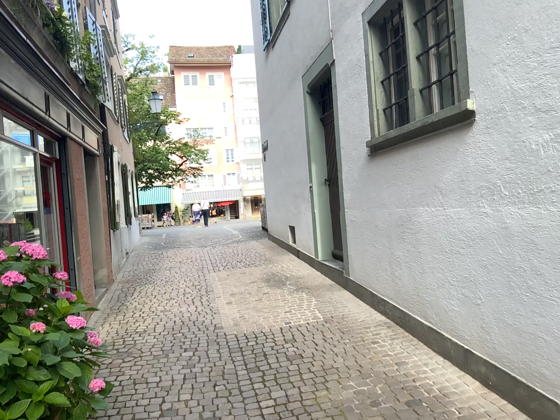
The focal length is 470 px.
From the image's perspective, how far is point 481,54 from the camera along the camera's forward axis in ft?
9.72

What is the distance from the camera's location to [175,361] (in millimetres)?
4098

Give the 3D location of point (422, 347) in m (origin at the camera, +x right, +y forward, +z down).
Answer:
(1.24, 3.94, 1.16)

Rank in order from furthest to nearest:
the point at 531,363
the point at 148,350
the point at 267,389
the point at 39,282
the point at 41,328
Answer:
the point at 148,350 > the point at 267,389 > the point at 531,363 > the point at 39,282 > the point at 41,328

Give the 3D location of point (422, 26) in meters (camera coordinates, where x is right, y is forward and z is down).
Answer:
(1.27, 4.05, -1.59)

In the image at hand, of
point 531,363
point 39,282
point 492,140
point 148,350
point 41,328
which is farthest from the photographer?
point 148,350

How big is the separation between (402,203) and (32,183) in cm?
342

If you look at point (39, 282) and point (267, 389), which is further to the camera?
point (267, 389)

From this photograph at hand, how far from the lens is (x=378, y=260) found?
197 inches

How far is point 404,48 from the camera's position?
4.30m

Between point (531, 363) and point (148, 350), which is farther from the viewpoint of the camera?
point (148, 350)

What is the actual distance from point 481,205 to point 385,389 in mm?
1413

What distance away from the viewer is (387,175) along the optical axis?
458 cm

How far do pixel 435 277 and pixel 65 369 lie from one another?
2774 millimetres

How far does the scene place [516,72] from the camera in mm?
2654

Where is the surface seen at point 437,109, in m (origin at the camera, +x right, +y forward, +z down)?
(1.28, 3.67, -0.79)

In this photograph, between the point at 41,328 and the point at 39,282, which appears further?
the point at 39,282

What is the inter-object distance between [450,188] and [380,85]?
1.75m

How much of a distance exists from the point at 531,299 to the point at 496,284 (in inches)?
12.4

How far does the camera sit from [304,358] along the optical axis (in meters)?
3.94

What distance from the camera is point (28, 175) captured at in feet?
14.0

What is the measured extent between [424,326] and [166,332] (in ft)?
8.57

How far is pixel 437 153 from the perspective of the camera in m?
3.60
